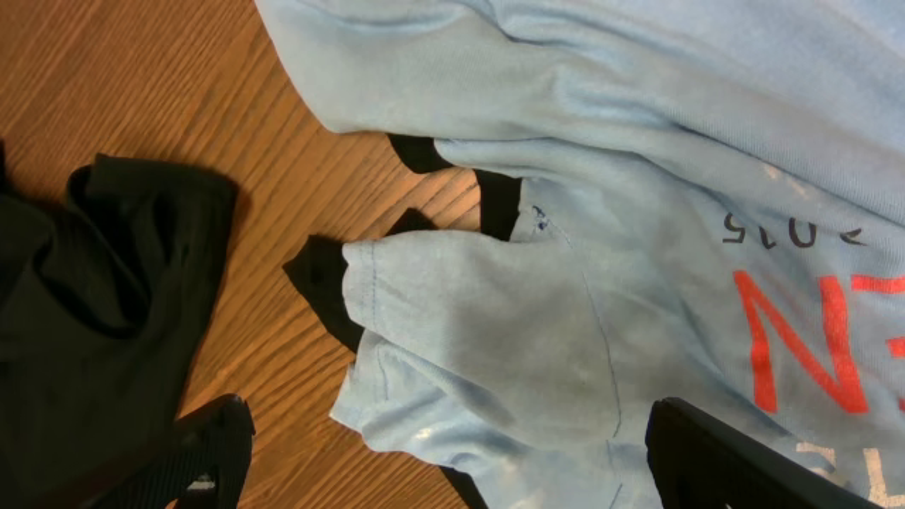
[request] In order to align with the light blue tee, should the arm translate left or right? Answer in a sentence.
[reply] The light blue tee is positioned to the gripper's right.
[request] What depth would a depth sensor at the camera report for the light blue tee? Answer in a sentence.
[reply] Measured from the camera, the light blue tee is 0.164 meters away.
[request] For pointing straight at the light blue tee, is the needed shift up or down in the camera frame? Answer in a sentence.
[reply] In this camera frame, the fingers aim at the light blue tee once they move up.
